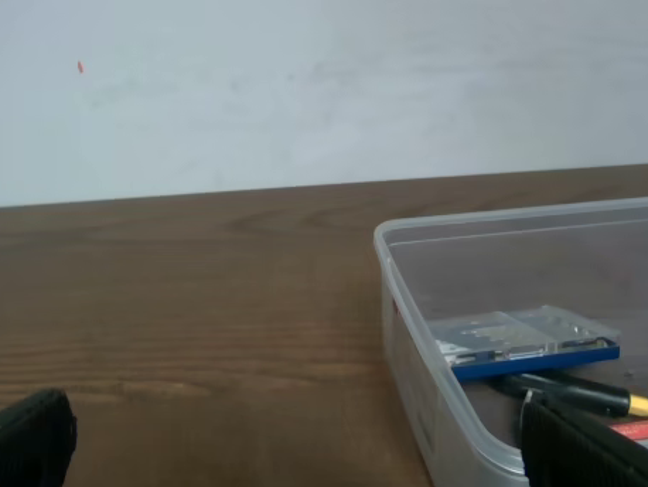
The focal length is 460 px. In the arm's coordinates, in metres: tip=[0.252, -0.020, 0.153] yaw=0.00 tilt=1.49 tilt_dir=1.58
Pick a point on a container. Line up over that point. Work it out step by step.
Container: pixel (637, 262)
Where the gripper would land: below the picture
Error right in the picture ≈ 0.255 m
Error up in the picture ≈ 0.234 m
Picture right, in the arm's axes = (cos(yaw), sin(yaw)) = (cos(0.00), sin(0.00)) = (1.000, 0.000)
Picture up, in the arm's axes = (-sin(yaw), cos(yaw)) = (0.000, 1.000)
Move = error right × picture right + error up × picture up = 0.255 × (1.000, 0.000) + 0.234 × (0.000, 1.000) = (0.255, 0.234) m
New position = tip + move = (0.252, -0.020) + (0.255, 0.234) = (0.507, 0.214) m
Distance to move = √(0.255² + 0.234²) = 0.346 m
Lined up already (within 0.02 m)? 0.346 ≥ 0.02, so no
